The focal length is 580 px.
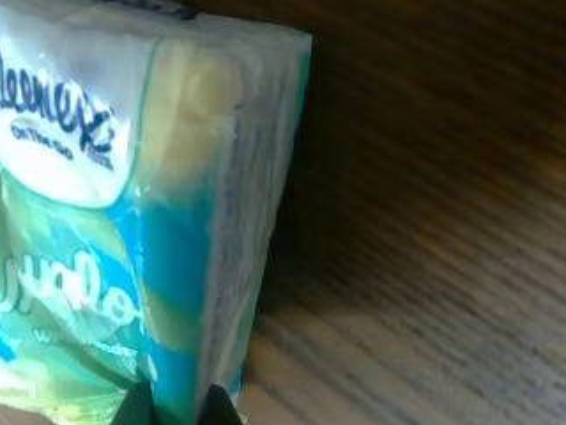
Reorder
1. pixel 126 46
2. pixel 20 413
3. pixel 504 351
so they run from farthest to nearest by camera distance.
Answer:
pixel 20 413 > pixel 504 351 > pixel 126 46

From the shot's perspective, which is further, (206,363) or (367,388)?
(367,388)

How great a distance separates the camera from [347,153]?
0.084 m

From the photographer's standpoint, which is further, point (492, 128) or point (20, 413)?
point (20, 413)

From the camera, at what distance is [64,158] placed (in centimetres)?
7.1

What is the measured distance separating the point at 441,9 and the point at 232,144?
30 millimetres

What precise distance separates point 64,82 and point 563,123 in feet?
0.192

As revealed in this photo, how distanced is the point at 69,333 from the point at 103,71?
0.148 ft

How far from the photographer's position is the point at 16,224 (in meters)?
0.083

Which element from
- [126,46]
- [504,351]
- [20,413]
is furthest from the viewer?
[20,413]

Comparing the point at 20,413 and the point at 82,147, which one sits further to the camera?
the point at 20,413

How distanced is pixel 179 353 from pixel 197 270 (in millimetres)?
12

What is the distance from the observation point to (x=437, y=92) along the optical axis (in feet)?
0.250

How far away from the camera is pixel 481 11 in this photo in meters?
0.071

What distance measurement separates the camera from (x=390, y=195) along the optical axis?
8.4cm

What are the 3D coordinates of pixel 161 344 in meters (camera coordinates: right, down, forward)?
(-0.016, 0.017, 0.074)

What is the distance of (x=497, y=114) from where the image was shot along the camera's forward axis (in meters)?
0.074

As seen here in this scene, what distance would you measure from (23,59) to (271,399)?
0.075 m

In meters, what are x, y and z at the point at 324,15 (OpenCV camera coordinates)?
(0.005, -0.026, 0.077)

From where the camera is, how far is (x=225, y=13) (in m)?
0.082

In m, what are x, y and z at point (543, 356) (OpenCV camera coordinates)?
(0.034, 0.019, 0.085)

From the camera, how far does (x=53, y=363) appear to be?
9.1 cm
